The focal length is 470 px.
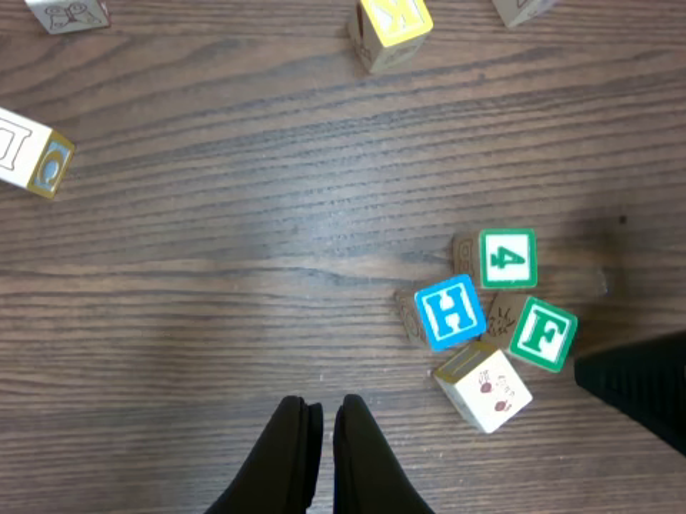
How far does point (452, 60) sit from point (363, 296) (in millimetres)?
143

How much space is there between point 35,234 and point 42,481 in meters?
0.122

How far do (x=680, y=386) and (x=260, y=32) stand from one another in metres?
0.267

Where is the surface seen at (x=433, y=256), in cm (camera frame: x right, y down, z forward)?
(4.9, 0.0, 26.0)

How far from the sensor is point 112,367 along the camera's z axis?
225mm

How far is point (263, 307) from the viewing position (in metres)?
0.241

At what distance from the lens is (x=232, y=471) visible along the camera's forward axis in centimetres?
23.4

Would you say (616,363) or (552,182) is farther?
(552,182)

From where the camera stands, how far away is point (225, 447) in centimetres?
23.4

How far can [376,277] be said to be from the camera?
0.830 ft

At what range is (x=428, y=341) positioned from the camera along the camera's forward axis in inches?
8.88

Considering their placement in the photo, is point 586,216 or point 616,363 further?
point 586,216

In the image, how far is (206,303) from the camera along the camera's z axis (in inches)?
9.25

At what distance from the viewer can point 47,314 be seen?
22.0 centimetres

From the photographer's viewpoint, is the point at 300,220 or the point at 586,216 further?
the point at 586,216

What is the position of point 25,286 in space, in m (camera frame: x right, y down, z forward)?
(-0.158, 0.015, 0.218)

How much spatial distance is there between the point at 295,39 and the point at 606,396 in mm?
244

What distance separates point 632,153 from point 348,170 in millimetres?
173

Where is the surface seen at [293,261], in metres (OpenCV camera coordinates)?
(-0.027, 0.003, 0.245)

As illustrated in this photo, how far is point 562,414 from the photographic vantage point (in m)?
0.270

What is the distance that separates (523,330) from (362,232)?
3.73 inches
